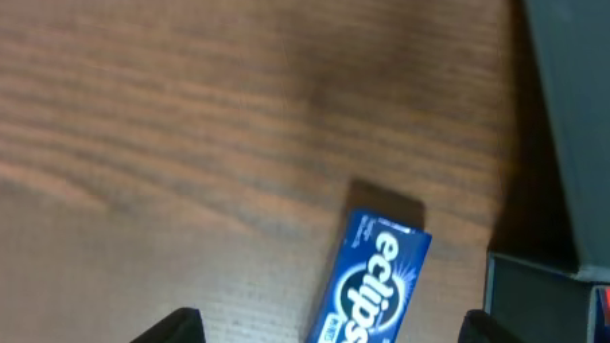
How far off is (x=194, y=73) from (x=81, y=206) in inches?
3.46

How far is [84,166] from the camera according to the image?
225 millimetres

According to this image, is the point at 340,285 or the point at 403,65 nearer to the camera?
the point at 340,285

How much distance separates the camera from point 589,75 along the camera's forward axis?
0.178 m

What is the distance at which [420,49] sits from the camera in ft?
0.728

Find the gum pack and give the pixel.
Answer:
(365,303)

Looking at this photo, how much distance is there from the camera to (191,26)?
0.746 feet

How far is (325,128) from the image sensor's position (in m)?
0.222

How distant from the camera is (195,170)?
8.77 inches

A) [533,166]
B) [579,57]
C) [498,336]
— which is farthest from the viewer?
[533,166]

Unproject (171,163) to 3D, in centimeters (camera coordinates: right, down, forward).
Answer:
(-6.7, -0.4, 22.4)

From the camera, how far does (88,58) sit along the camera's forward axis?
0.229m

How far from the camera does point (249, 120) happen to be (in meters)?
0.223

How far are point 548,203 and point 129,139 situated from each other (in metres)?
0.214

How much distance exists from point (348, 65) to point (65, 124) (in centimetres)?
14.6

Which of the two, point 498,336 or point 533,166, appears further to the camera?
point 533,166

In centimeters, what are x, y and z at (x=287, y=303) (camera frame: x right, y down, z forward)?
(-0.9, 6.6, 21.7)

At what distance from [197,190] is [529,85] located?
0.177m
